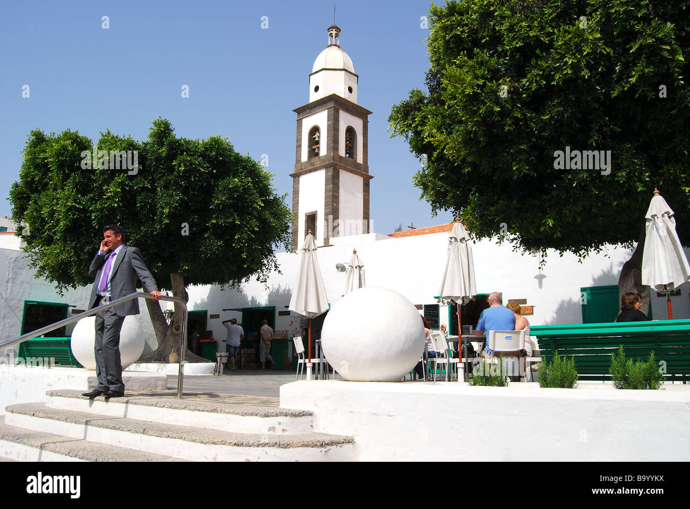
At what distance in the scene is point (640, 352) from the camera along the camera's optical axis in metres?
5.23

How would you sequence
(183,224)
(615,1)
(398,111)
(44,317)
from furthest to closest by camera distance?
(44,317), (183,224), (398,111), (615,1)

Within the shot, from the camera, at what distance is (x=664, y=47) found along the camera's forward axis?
7203 millimetres

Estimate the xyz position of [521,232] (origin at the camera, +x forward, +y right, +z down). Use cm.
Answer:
(959, 325, -41)

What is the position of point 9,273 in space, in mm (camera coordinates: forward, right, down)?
(17328, -11164, 628)

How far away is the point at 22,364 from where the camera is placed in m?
9.79

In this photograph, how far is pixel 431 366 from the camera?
12.6 metres

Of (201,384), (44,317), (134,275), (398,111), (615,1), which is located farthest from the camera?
(44,317)

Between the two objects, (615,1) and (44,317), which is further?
(44,317)

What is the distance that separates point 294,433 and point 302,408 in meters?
0.39

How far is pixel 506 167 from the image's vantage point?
340 inches

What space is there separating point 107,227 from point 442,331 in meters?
6.03

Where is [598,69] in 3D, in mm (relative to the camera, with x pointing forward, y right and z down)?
(7785, 3800, -2776)

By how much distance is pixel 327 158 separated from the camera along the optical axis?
31125mm

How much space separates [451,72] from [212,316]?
1424 centimetres

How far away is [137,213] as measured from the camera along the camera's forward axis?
46.9 ft

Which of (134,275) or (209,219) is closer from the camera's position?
(134,275)

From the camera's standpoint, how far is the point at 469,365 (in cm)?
1057

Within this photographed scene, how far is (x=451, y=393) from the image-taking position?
4.07 meters

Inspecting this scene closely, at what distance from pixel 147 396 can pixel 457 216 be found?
7.05 metres

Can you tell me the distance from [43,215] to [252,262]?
6.13 metres

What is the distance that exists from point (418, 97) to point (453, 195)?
2.81m

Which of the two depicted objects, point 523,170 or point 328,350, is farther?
point 523,170
